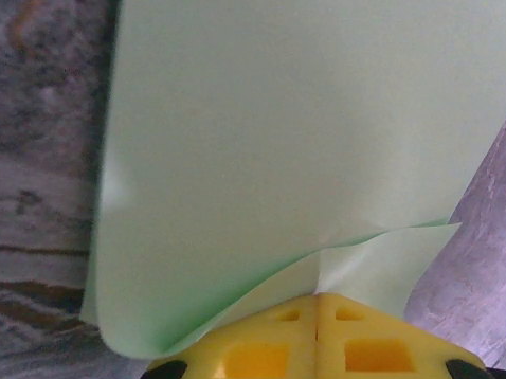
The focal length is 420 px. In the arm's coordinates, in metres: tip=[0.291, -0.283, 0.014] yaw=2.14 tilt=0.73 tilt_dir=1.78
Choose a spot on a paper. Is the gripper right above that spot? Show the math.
Paper: at (324, 66)
Where the gripper would land: (307, 311)
Offset right in the image: about 0.004 m
Offset up in the image: about 0.059 m
Image right, in the arm's axes = (cos(yaw), sin(yaw)) = (cos(2.14), sin(2.14)) = (-0.539, 0.842)
Image up, in the arm's axes = (-sin(yaw), cos(yaw)) = (-0.842, -0.539)
Move = offset right * image right + offset up * image up = 0.004 * (-0.539, 0.842) + 0.059 * (-0.842, -0.539) = (-0.052, -0.028) m
Goal = tip + move = (0.291, -0.283) + (-0.052, -0.028) = (0.239, -0.311) m
Distance to move = sqrt((-0.052)^2 + (-0.028)^2) = 0.059 m
Lined up (within 0.02 m)? 0.059 >= 0.02, so no
